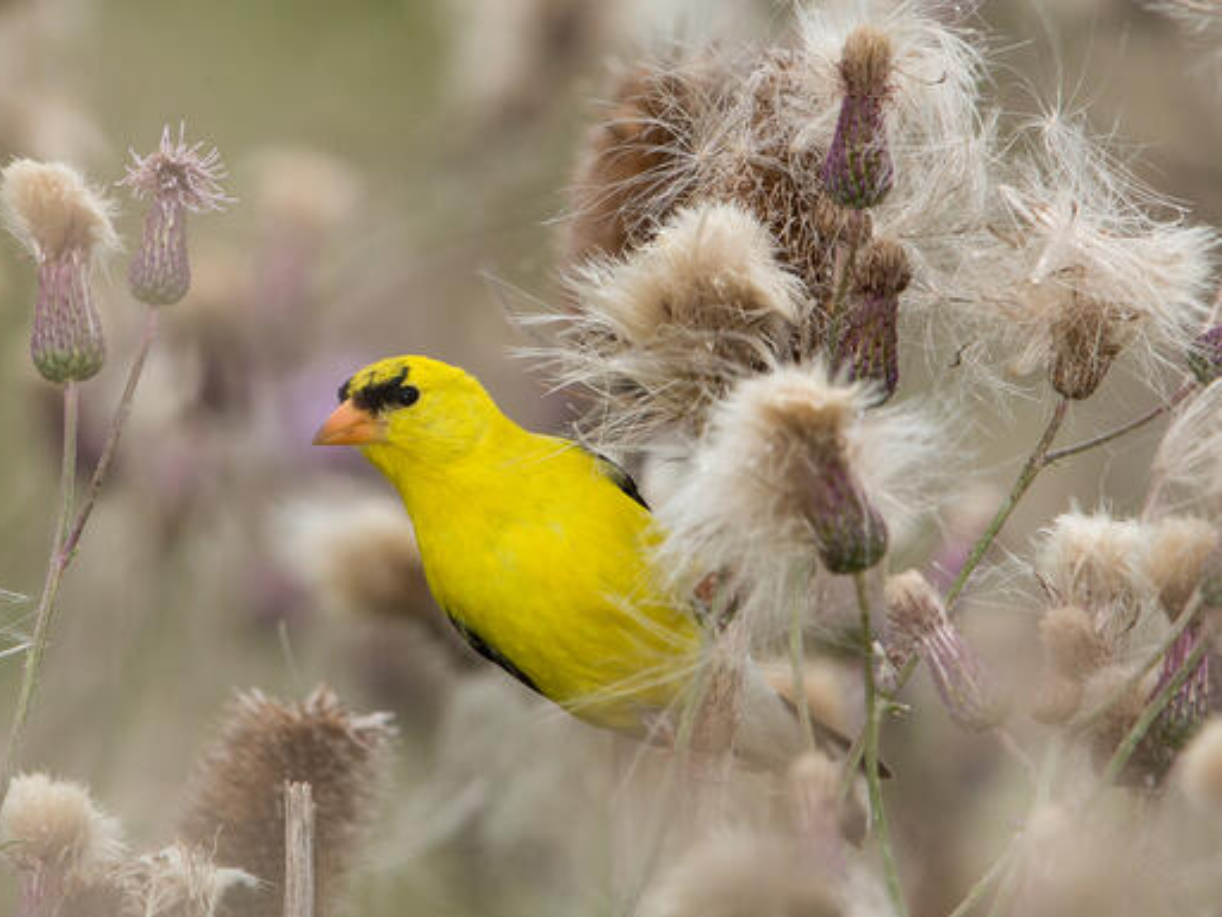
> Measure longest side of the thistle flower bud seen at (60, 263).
1.2 inches
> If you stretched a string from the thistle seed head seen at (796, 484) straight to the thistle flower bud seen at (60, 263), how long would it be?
4.5 inches
